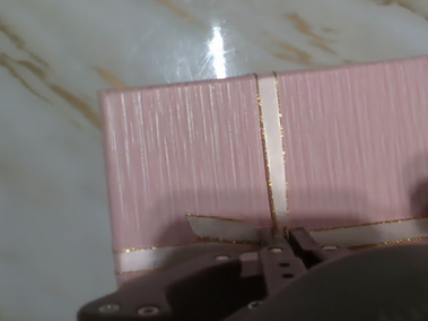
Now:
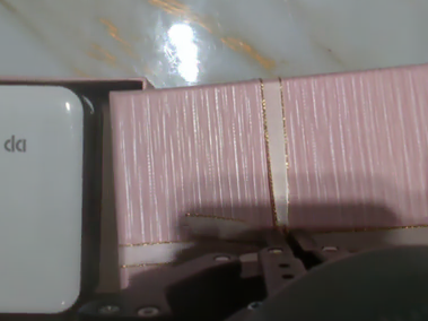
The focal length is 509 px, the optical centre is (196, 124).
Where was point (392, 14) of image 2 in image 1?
out of view
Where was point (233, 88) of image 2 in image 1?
moved
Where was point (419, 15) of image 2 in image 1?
out of view
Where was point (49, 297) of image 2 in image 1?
out of view
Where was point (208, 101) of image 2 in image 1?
moved
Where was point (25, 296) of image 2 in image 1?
out of view
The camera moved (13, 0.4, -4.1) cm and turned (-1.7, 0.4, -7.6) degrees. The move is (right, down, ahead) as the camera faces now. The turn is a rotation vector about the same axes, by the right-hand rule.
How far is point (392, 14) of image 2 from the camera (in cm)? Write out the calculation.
In image 1: out of view, so can't triangulate
Depth ≈ 36.2 cm
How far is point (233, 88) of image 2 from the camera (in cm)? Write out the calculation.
In image 1: it moved, so can't triangulate
Depth ≈ 17.5 cm
